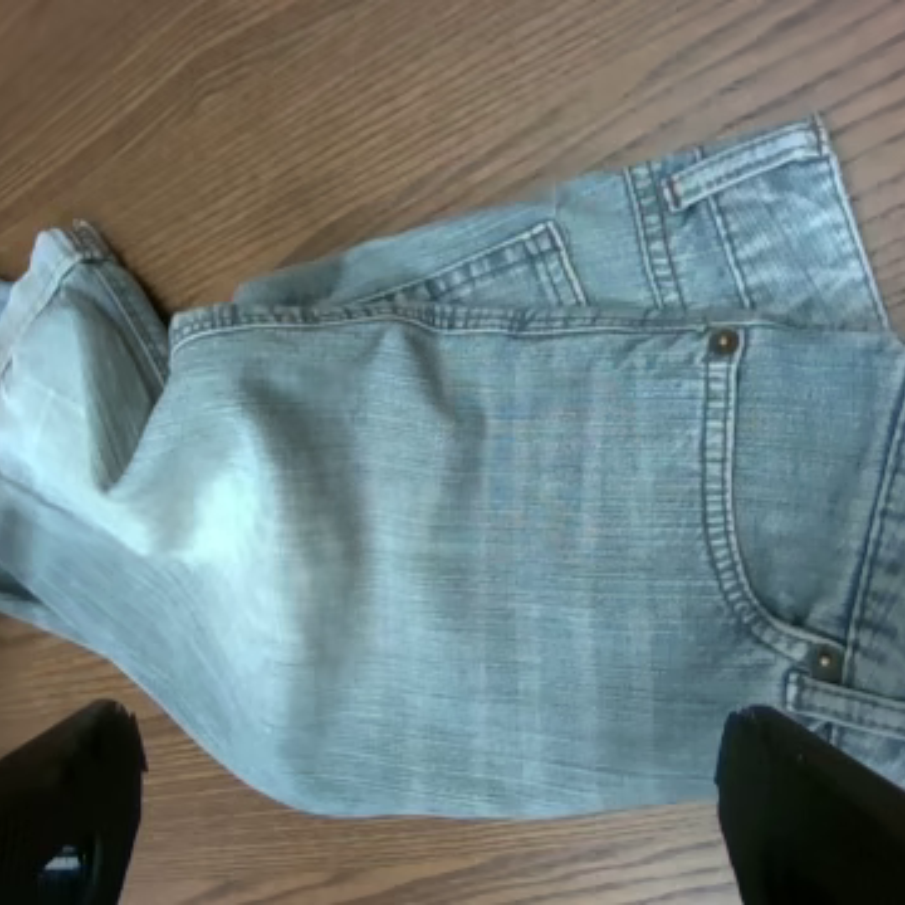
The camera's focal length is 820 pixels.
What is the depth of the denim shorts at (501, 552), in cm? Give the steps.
Real size ≈ 22.9 cm
Edges: (471, 215), (526, 816)
Apparent size = √((526 − 471)² + (816 − 215)²) = 604 px
Depth = focal length × real size ÷ apparent size = 820 × 22.9 ÷ 604 = 31.1 cm
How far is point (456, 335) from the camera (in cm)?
31.4
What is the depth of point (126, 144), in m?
0.40
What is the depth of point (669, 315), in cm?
28.5
